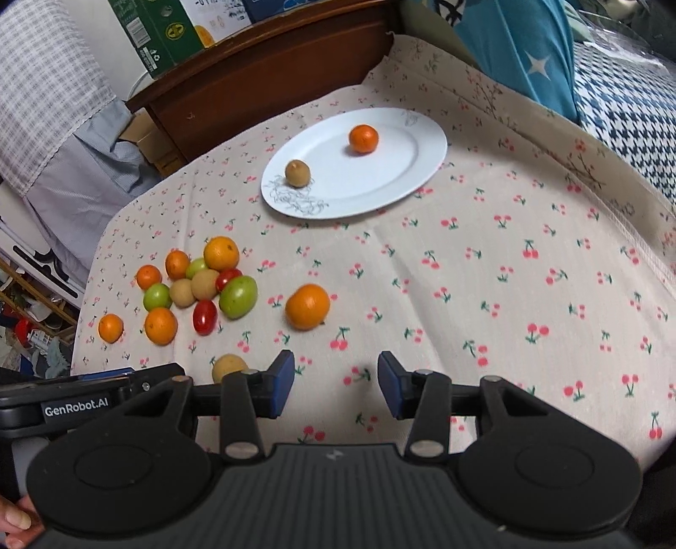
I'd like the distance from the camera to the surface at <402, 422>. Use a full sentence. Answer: Along the camera's viewing axis, the surface at <402, 422> is 164 millimetres out.
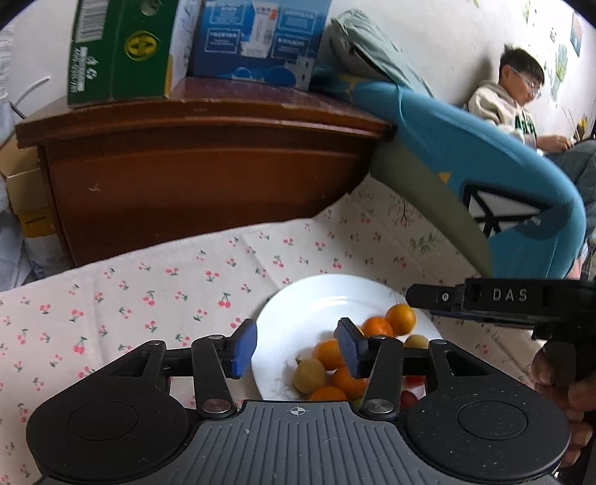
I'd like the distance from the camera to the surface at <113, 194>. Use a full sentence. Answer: Along the camera's viewing axis, the surface at <113, 194> is 269 millimetres out.
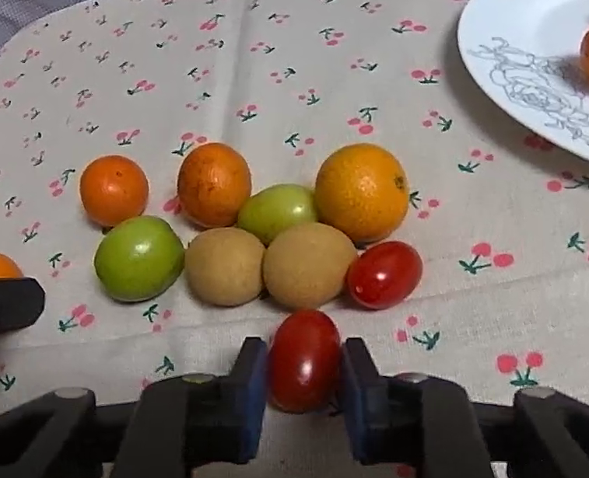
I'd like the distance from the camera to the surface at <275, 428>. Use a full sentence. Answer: Along the camera's viewing axis, the surface at <275, 428> is 164 millimetres out.
